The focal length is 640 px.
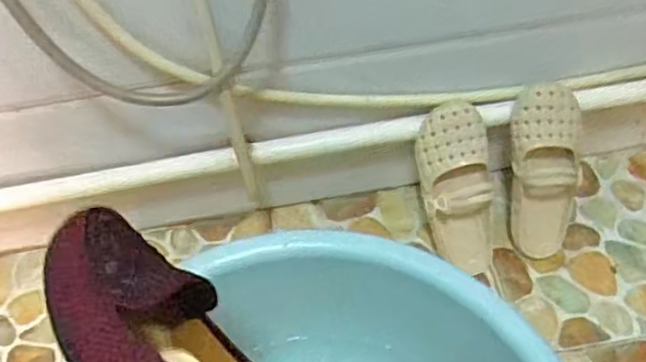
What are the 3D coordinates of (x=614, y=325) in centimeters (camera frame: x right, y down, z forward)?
(37.4, 18.6, 82.0)

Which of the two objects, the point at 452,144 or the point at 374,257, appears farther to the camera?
the point at 452,144

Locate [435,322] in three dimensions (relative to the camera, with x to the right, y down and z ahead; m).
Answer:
(0.100, 0.126, 0.569)

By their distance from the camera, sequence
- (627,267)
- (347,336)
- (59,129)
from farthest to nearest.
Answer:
(627,267)
(59,129)
(347,336)

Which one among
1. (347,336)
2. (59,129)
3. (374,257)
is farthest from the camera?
(59,129)

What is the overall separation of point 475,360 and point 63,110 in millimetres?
535

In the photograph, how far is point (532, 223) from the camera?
0.844m

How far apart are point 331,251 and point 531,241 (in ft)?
1.325

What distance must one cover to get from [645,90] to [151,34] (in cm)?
66.4

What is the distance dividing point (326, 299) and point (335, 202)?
0.337 m

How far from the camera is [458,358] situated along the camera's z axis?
558 mm

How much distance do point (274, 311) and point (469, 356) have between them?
0.228 metres

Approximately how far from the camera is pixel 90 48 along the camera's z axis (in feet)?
2.237

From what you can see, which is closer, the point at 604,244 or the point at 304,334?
the point at 304,334

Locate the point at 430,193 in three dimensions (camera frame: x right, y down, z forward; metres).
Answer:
(0.138, 0.017, 0.821)

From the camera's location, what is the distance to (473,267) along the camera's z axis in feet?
2.885

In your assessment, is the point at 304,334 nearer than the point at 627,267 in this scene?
Yes

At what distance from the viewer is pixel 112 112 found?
2.485 feet

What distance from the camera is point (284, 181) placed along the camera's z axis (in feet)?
3.185

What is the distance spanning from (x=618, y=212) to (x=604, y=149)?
97 millimetres

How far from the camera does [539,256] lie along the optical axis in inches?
33.96

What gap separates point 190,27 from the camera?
65.5 cm

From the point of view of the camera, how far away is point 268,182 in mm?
964
